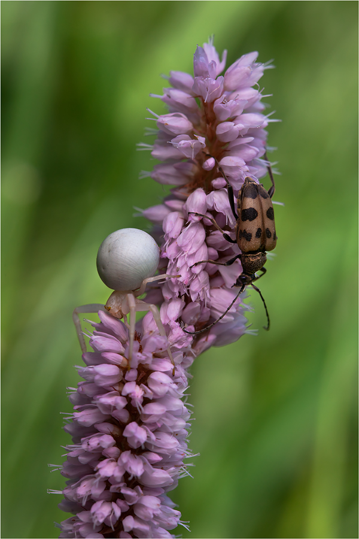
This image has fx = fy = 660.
What's the grasp width for the white crab spider?
0.007 m
Whats the length of the spotted beetle
0.017 m
